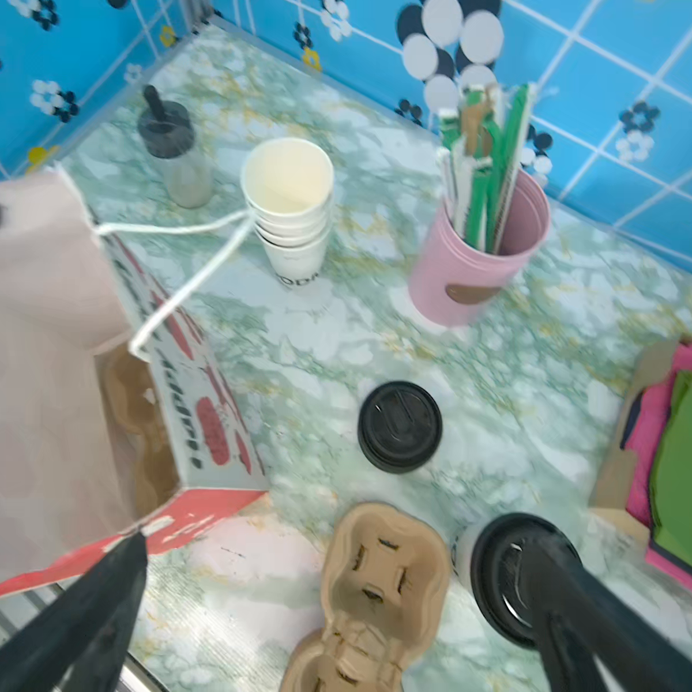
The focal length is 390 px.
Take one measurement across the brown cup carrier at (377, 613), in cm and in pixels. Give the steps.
True span ≈ 9.7 cm
Edge pixels: (321, 594), (435, 633)
Apparent span = √((435 − 321)² + (633 − 594)²) = 120 px
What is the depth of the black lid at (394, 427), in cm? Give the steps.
True span ≈ 8.6 cm
Edge pixels: (358, 427), (442, 427)
Apparent span = 442 − 358 = 84 px
Distance from the camera = focal length × true span / apparent span = 390 × 8.6 / 84 = 39.9 cm
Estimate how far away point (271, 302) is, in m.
0.500
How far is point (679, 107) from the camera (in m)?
0.425
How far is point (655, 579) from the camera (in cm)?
40.2
